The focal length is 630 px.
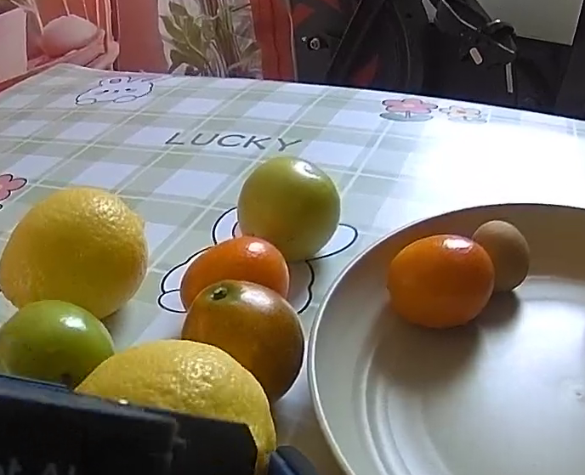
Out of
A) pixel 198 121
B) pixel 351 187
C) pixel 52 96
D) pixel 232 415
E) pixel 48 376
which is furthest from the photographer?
pixel 52 96

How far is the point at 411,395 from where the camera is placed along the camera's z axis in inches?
8.48

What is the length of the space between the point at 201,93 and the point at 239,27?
2.249ft

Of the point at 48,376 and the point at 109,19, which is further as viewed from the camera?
the point at 109,19

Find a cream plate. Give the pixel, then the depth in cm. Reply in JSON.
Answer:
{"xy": [553, 474], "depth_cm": 18.1}

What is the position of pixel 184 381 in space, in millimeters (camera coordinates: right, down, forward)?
(-24, 32, 137)

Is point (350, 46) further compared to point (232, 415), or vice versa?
point (350, 46)

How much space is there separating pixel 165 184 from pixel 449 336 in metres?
0.202

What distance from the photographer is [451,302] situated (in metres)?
0.229

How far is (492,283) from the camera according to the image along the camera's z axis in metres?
0.234

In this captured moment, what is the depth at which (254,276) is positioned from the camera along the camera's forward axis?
0.240m

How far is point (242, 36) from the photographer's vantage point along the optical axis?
1.150 meters

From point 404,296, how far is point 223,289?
72 millimetres

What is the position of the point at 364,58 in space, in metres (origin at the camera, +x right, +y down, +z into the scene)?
(0.156, -0.367, 1.271)

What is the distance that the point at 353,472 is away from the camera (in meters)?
0.156

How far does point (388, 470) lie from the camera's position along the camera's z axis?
181 mm

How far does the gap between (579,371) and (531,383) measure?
0.022 m

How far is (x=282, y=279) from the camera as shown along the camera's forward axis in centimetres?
24.7

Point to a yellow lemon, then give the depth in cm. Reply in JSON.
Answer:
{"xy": [195, 398], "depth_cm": 13.5}
